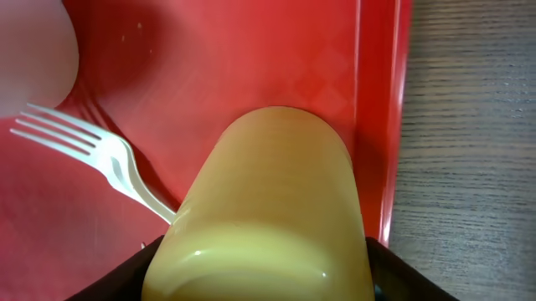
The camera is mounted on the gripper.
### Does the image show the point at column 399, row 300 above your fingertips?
No.

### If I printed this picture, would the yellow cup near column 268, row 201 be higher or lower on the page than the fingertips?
In the picture, the yellow cup near column 268, row 201 appears higher than the fingertips.

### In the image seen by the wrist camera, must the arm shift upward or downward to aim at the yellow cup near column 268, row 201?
Up, toward the yellow cup near column 268, row 201.

